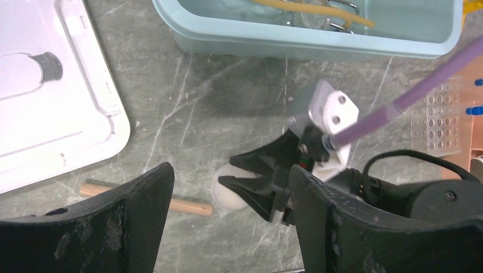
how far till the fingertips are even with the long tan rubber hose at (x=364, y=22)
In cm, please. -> 21.8 cm.
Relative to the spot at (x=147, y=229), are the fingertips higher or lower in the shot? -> Higher.
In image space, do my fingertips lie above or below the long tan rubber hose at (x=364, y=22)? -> Below.
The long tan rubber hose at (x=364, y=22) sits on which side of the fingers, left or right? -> Right.
